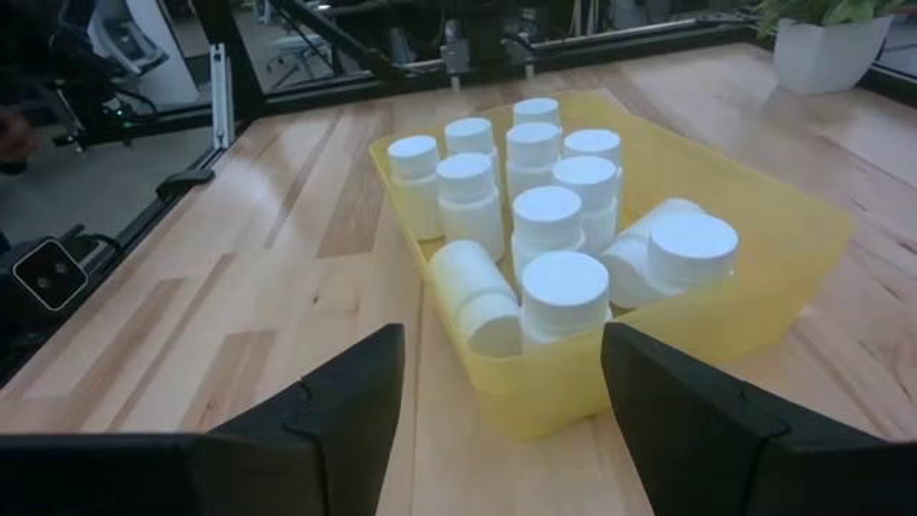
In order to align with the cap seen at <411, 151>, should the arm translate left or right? left
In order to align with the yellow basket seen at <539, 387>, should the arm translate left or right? right
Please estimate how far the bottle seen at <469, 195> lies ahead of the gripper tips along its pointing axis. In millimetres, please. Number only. 189
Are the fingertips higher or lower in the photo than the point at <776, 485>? higher
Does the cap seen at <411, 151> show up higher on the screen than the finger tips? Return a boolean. true
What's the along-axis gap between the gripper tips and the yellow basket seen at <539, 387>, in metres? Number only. 0.064
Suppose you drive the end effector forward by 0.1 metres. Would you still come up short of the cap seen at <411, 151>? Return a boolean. true
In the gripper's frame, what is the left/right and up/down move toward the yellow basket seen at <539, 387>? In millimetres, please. right: 21; down: 60
